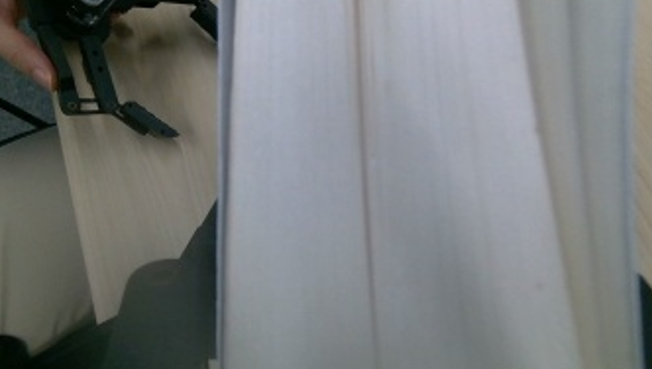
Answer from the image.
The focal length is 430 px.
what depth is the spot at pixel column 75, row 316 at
About 40.0 centimetres.
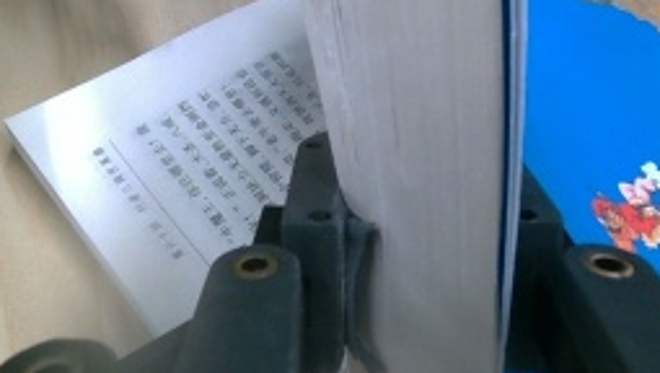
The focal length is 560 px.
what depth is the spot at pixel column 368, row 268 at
About 8.9 centimetres.
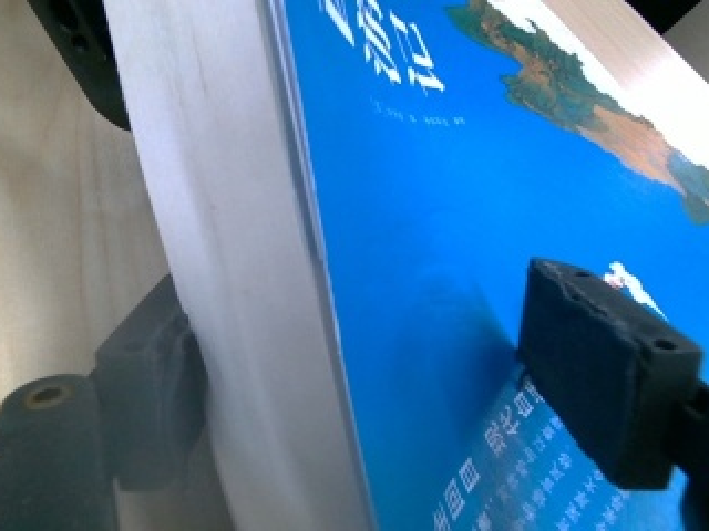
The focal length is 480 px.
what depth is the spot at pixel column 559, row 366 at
About 8.6 centimetres.
